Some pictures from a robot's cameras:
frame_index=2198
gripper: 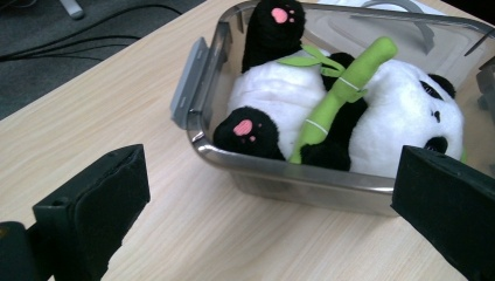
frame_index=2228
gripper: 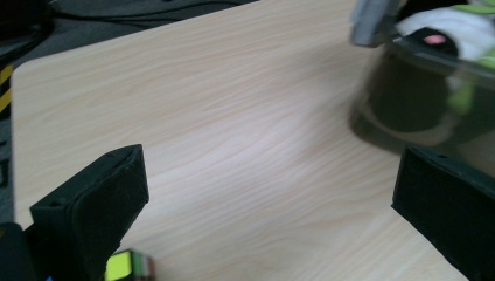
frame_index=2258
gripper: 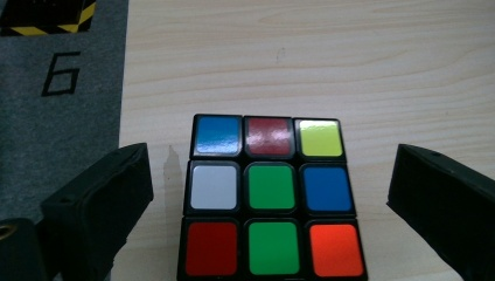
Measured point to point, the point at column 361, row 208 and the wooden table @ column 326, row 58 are 11.1 cm apart.
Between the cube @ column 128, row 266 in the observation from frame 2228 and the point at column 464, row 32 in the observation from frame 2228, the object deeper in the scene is the point at column 464, row 32 in the observation from frame 2228.
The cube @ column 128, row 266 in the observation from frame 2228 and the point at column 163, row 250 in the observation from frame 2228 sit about 6.0 cm from each other.
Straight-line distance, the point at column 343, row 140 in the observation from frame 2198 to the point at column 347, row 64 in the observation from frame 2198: 6.3 cm.
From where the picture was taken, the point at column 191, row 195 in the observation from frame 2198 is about 28.1 cm away.
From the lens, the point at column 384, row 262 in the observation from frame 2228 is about 22.0 cm away.
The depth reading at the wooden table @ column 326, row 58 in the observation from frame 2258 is 18.9 cm.
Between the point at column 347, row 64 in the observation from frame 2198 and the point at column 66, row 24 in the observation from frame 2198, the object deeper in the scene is the point at column 66, row 24 in the observation from frame 2198.
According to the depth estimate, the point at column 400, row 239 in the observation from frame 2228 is 23.1 cm from the camera.
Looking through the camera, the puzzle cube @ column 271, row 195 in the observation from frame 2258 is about 8.2 cm away.
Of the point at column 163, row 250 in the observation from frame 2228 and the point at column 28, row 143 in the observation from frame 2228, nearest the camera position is the point at column 163, row 250 in the observation from frame 2228.
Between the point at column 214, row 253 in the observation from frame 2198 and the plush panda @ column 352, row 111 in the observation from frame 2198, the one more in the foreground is the plush panda @ column 352, row 111 in the observation from frame 2198.
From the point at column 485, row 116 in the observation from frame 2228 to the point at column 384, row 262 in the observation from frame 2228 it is 14.3 cm.
